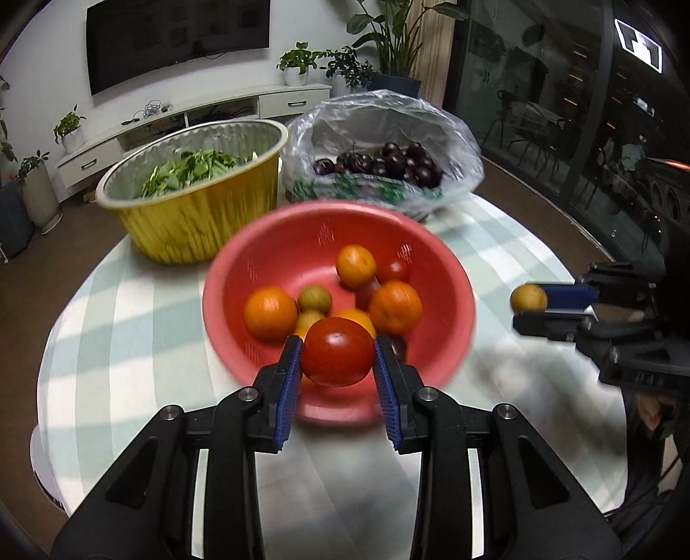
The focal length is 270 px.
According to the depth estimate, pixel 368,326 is 19.4 centimetres from the camera.
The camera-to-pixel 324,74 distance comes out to 163.9 centimetres.
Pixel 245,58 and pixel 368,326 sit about 218.5 centimetres from each other.
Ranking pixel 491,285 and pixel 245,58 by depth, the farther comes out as pixel 245,58.
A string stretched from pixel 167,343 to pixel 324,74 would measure 218.6 centimetres.
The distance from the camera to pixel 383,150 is 39.4 centimetres.
